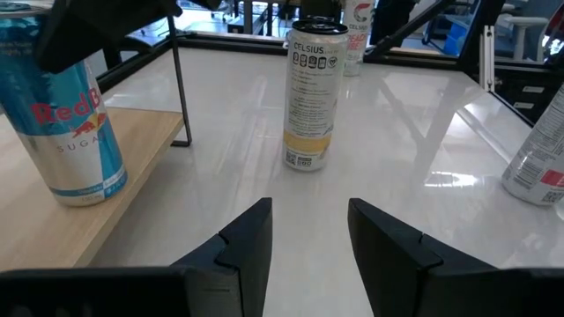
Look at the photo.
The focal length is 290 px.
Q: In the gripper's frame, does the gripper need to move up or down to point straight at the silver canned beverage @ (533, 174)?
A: down
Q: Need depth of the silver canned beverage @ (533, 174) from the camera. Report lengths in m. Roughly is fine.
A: 0.31 meters
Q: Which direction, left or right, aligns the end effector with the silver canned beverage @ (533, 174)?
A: right
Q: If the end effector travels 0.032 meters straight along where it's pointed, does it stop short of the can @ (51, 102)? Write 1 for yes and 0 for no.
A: 1
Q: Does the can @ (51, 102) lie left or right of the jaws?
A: left
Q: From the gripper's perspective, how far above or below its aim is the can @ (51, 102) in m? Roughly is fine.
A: 0.03 meters up
